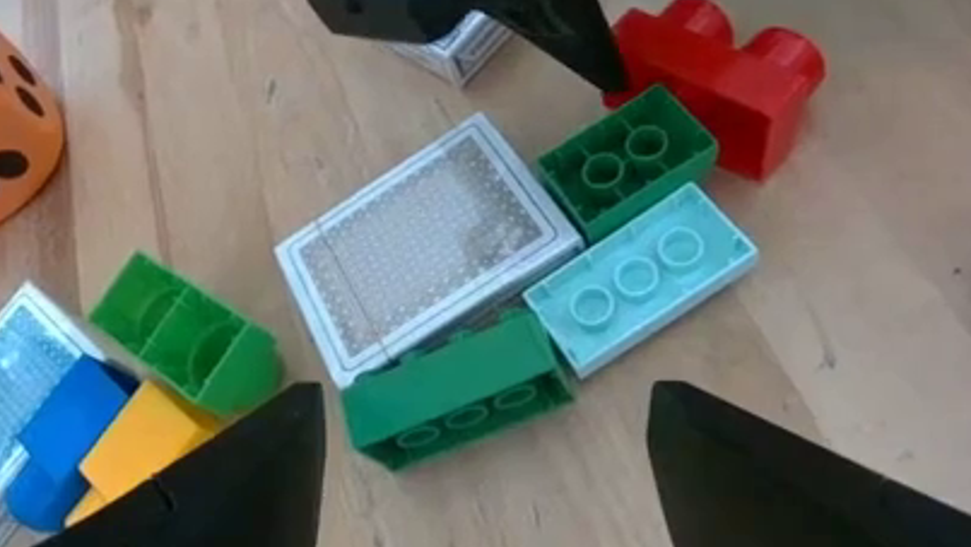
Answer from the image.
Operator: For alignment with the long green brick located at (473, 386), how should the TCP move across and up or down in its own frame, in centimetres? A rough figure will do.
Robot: right: 1; down: 5
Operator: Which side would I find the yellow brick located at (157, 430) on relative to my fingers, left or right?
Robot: left
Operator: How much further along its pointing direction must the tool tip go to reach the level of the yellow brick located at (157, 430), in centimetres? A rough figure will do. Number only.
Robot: 12
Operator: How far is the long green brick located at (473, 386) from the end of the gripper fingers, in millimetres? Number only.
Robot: 111
